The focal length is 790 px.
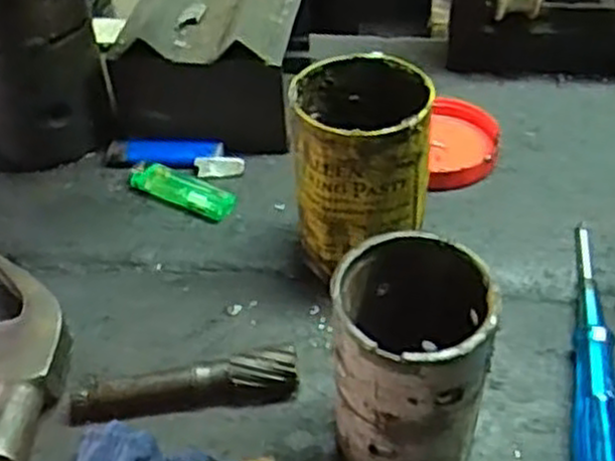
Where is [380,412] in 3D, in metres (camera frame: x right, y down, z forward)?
(0.031, 0.076, 0.329)

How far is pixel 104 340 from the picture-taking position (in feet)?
1.488

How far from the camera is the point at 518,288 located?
0.461 metres

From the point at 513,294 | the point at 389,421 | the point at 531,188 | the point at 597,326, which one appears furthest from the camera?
the point at 531,188

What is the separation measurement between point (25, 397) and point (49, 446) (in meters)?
0.029

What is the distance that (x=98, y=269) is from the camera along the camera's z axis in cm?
49.8

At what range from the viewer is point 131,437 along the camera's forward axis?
371mm

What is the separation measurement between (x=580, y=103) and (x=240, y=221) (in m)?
0.281

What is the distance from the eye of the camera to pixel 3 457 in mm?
384

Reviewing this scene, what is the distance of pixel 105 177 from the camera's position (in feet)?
1.826

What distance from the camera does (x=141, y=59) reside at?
0.555 m

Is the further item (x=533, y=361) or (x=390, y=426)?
(x=533, y=361)

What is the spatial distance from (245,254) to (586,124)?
0.276 metres

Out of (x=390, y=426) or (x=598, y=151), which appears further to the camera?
(x=598, y=151)

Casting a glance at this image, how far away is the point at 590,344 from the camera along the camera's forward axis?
1.334ft

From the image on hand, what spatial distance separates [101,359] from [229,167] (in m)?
0.167

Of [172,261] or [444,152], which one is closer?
[172,261]

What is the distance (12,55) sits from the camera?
513mm

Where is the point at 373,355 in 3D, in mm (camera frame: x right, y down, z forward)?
(25, 48, 301)

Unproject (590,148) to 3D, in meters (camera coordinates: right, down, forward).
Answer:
(0.202, -0.058, 0.559)

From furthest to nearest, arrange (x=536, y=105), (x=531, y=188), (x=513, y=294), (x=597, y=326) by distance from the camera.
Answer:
1. (x=536, y=105)
2. (x=531, y=188)
3. (x=513, y=294)
4. (x=597, y=326)

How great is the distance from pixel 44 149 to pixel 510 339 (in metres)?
0.343

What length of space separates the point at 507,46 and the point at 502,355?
11.23 inches
